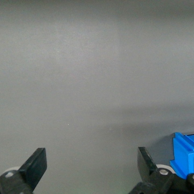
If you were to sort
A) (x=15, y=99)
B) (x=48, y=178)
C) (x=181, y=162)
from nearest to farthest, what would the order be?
(x=181, y=162) → (x=15, y=99) → (x=48, y=178)

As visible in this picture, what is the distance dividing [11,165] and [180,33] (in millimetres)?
801

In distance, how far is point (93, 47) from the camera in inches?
21.30

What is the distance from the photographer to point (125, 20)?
0.521m

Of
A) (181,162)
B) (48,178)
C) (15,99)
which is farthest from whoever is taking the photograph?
(48,178)

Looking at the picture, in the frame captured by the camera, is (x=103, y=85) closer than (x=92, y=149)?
Yes

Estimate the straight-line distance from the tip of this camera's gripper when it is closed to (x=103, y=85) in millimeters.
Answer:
412

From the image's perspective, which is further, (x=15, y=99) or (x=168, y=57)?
(x=15, y=99)

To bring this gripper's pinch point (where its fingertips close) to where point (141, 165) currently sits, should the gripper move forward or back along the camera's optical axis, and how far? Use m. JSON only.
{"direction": "back", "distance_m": 0.033}

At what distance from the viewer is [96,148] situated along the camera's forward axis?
1.980 feet

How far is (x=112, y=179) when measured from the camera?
0.623 meters

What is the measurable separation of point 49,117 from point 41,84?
0.408 ft

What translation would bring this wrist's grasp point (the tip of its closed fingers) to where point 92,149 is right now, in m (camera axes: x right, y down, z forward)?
(-0.013, 0.140, 0.441)

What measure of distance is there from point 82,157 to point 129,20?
529mm

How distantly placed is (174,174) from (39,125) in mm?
566

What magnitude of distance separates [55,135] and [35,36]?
363mm

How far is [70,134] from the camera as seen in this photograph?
598 mm

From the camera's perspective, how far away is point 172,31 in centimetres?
52.0

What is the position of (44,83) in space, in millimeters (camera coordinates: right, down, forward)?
(-188, -48, 569)

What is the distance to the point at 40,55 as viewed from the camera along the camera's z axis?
55.2 cm

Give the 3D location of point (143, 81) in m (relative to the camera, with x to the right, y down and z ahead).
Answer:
(0.165, -0.054, 0.553)

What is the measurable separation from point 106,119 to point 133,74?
19.0 cm

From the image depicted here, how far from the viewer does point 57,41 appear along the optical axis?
1.778ft

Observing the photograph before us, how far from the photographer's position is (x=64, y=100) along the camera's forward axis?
577 millimetres

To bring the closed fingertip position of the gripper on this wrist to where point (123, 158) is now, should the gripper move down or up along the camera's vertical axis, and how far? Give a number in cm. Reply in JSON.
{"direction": "down", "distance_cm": 17.7}

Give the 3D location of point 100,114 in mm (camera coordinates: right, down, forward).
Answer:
(11, 65, 580)
